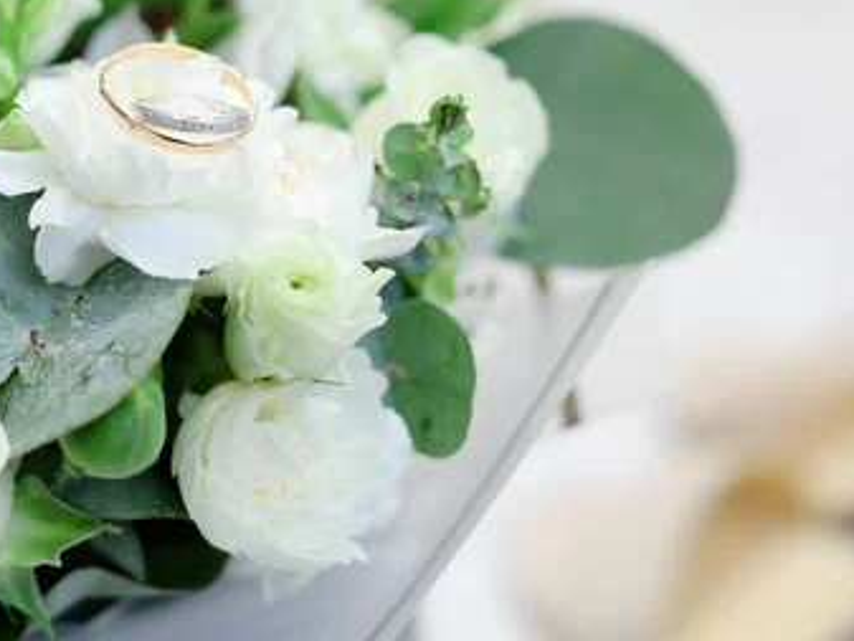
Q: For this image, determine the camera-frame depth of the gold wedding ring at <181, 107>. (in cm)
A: It's about 31.5 cm away.
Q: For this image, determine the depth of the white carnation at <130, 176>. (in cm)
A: It's about 31.1 cm away.
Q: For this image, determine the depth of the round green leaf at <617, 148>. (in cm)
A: It's about 42.3 cm away.
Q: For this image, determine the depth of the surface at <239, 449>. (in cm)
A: It's about 33.0 cm away.
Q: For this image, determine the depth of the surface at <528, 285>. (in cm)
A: It's about 42.2 cm away.
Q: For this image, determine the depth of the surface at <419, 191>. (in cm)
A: It's about 34.4 cm away.
